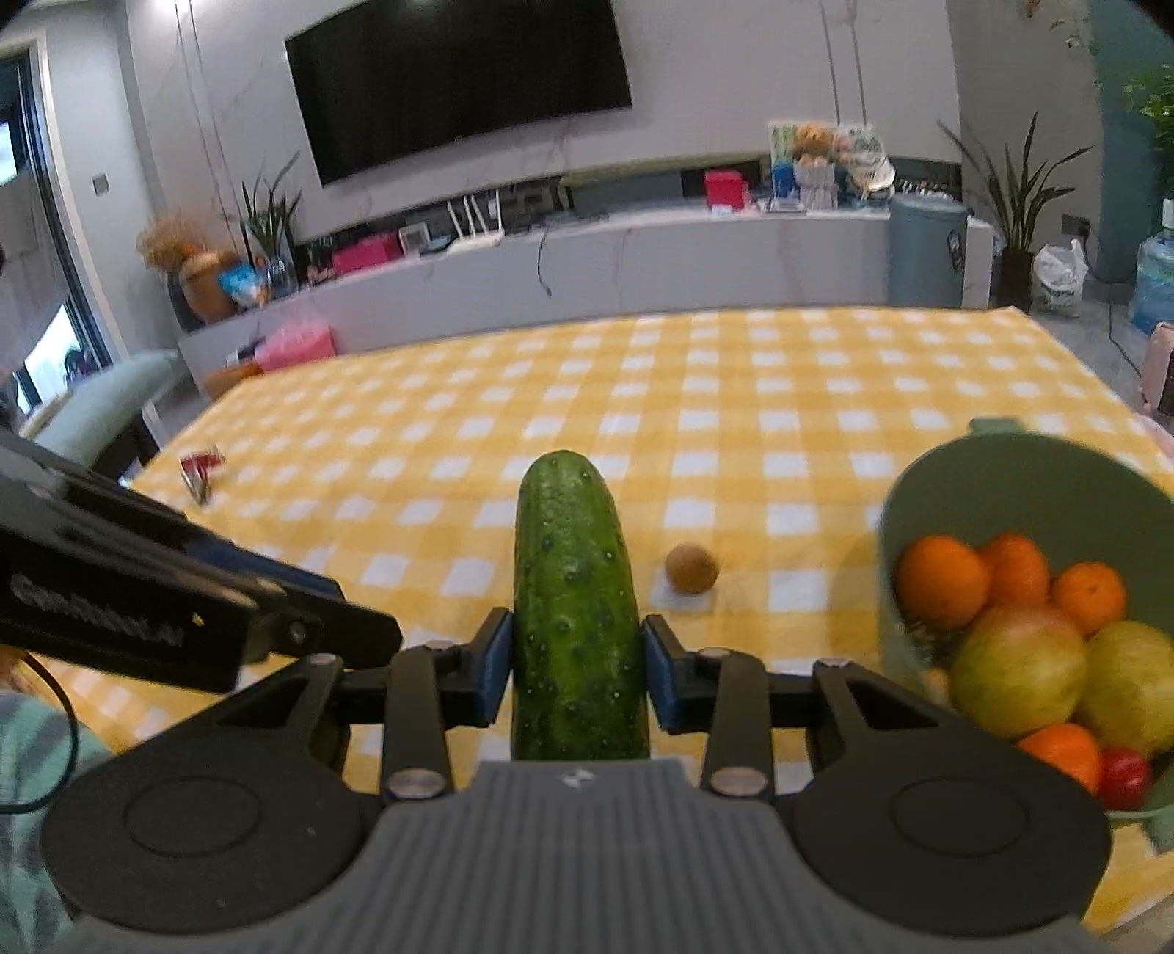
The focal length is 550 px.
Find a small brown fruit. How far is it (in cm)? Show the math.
Pixel: (690, 568)
Opposite edges: (671, 550), (709, 588)
Apparent size = sqrt((709 - 671)**2 + (588 - 550)**2) = 54 px
Physical size ~ 2.9 cm
Depth = focal length * physical size / apparent size = 550 * 2.9 / 54 = 29.5 cm
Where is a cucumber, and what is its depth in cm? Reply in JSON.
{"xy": [580, 707], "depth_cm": 11.6}
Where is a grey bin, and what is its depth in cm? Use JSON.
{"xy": [927, 227], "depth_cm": 117.6}
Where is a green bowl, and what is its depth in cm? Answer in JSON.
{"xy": [1000, 478], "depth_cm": 21.7}
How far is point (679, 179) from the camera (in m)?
1.720
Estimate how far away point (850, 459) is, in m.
0.349
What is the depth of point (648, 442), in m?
0.408
